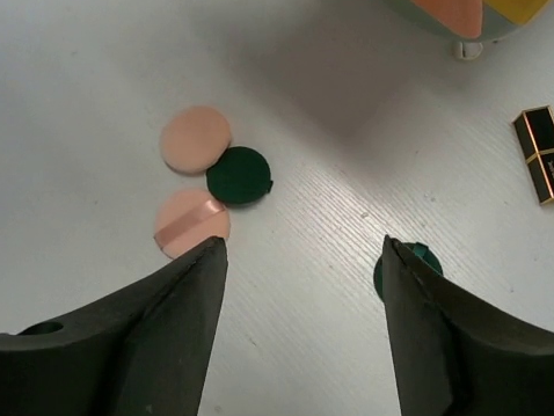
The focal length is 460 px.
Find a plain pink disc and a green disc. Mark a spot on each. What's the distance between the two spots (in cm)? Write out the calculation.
Plain pink disc: at (197, 136), depth ≈ 37.2 cm
Green disc: at (238, 180), depth ≈ 36.3 cm
Difference in the image plane ≈ 5.1 cm
Depth difference = 37.2 - 36.3 = 0.9 cm
Distance = sqrt(difference in the image plane^2 + depth difference^2) = sqrt(5.1^2 + 0.9^2) = 5.2 cm
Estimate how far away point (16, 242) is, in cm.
36.3
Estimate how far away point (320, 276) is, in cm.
35.0
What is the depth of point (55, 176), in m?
0.38
